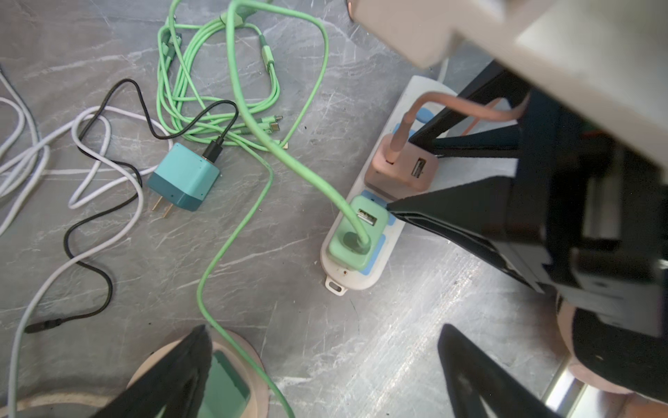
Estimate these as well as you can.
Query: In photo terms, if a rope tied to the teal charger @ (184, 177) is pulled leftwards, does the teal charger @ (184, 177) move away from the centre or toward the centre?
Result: away from the centre
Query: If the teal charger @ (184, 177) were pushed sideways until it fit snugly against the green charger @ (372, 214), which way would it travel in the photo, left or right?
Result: right
